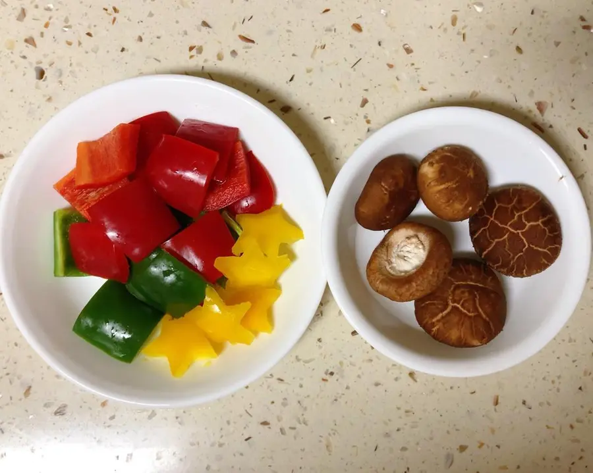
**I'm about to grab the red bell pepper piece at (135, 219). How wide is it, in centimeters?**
4

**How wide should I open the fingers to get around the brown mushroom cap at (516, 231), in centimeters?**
5

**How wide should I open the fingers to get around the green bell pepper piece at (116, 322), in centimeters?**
4

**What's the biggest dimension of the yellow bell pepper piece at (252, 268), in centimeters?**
4

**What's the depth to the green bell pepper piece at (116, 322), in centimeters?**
36

